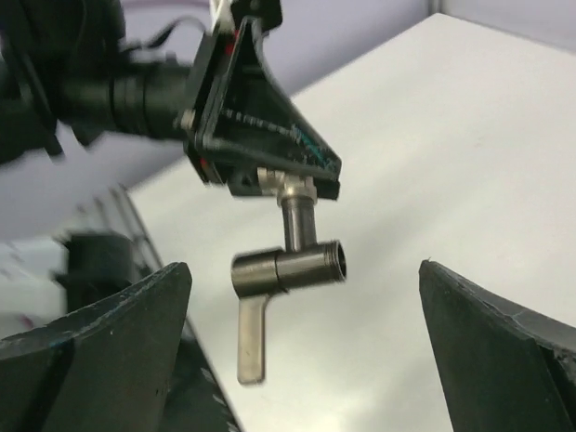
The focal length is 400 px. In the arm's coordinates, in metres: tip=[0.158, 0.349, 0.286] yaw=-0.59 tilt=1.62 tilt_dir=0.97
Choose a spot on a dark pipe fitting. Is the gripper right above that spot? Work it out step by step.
Dark pipe fitting: pixel (272, 271)
Going straight down, the gripper lands: below the image
Offset right in the image ≈ -0.035 m
Offset up in the image ≈ 0.047 m
Image right, in the arm's axes = (cos(yaw), sin(yaw)) = (cos(-0.59), sin(-0.59)) = (0.831, -0.556)
Image up, in the arm's axes = (-sin(yaw), cos(yaw)) = (0.556, 0.831)
Move = offset right · image right + offset up · image up = -0.035 · (0.831, -0.556) + 0.047 · (0.556, 0.831) = (-0.003, 0.059) m
Target = tip + move = (0.158, 0.349) + (-0.003, 0.059) = (0.155, 0.408) m
Distance to move = √((-0.003)² + 0.059²) = 0.059 m
Lined up (within 0.02 m)? 0.059 ≥ 0.02, so no
